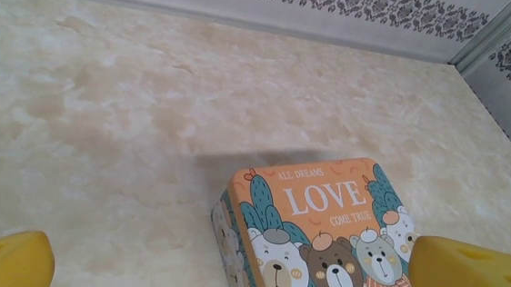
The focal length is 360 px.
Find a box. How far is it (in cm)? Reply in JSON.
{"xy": [317, 237], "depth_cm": 29.8}
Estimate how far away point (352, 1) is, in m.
0.635
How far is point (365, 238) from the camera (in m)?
0.313
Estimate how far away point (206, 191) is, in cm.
37.7
